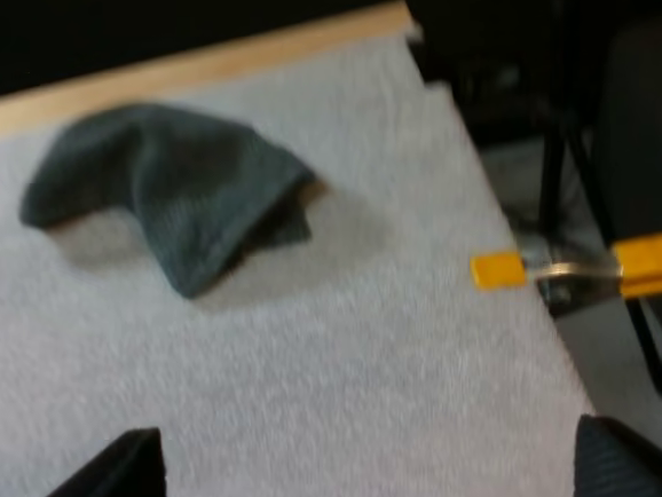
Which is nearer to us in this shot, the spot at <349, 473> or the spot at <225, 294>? The spot at <349, 473>.
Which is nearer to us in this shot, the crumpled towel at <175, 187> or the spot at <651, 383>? The crumpled towel at <175, 187>.
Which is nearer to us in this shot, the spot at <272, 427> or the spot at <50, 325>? The spot at <272, 427>.
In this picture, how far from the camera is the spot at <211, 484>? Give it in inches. About 16.5 in.
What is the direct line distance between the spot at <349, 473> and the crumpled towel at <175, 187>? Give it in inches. About 9.7 in.
